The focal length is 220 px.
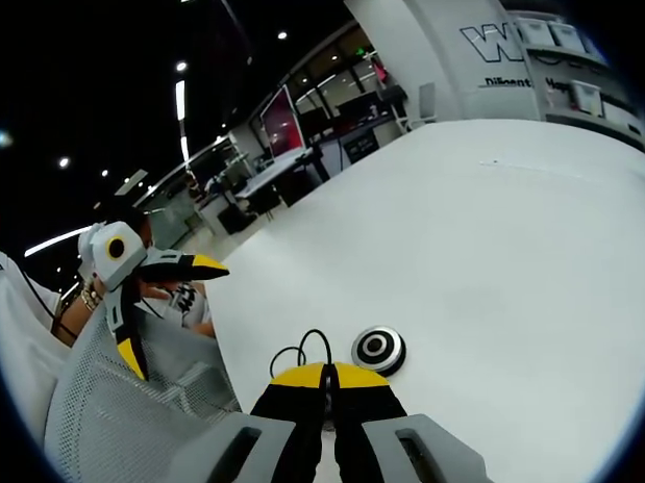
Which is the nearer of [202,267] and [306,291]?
[202,267]

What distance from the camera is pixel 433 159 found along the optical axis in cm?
46.8

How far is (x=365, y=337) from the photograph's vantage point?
168mm

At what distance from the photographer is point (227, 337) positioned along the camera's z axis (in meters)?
0.275

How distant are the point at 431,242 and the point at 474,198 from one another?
0.402ft

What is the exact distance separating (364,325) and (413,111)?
2.470 metres

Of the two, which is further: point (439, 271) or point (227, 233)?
point (227, 233)

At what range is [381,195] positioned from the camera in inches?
16.62

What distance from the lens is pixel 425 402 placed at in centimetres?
11.4

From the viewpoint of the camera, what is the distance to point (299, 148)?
67.2cm

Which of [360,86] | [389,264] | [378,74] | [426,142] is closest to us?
[389,264]

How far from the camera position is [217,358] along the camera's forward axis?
26.9 centimetres

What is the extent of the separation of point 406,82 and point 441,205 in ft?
7.475

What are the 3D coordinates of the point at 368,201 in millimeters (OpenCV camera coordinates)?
(90, -80, 425)

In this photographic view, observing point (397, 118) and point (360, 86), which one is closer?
point (397, 118)

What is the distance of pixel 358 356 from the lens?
0.156m

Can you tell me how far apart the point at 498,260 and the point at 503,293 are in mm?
44

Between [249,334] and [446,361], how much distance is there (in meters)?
0.235

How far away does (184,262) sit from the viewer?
230 millimetres

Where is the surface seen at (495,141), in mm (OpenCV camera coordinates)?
(471, -288, 422)

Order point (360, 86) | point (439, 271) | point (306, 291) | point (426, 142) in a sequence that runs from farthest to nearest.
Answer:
1. point (360, 86)
2. point (426, 142)
3. point (306, 291)
4. point (439, 271)

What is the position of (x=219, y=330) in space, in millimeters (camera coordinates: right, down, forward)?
(-163, 137, 299)

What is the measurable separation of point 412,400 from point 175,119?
14.576 feet
